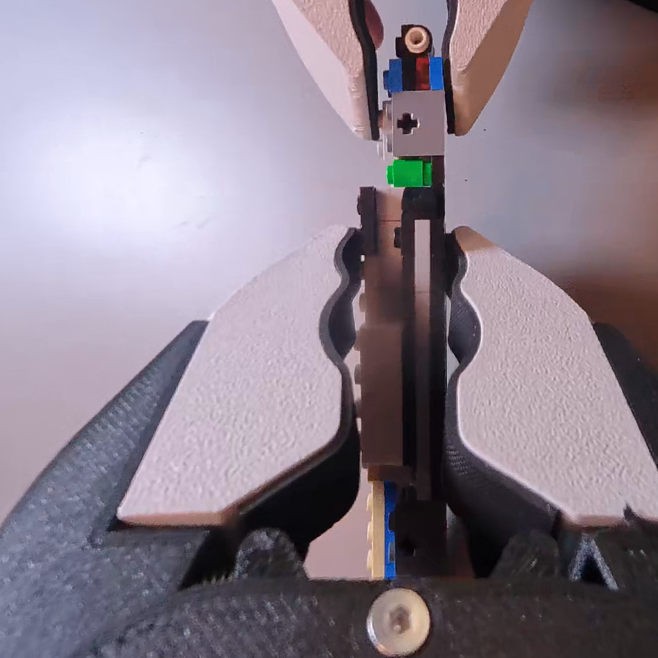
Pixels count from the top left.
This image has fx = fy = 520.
Answer this for the image: pixel (130,367) closer to the camera than pixel (620,311)? Reply YES or NO. Answer: NO
What's the depth to pixel (538,17) in centimeters? Answer: 18.1 centimeters
For this photo, is pixel (508,408) or pixel (110,63) closer to the camera? Answer: pixel (508,408)
Estimate the real-world distance between pixel (130,367) and pixel (508,408). (in centimeters) Answer: 21.2 centimeters
Looking at this photo, is pixel (78,138) or pixel (403,45) farther from where the picture was taken? Answer: pixel (78,138)
How far from pixel (538,17) is pixel (78,138) in centimeters? Answer: 22.9 centimeters
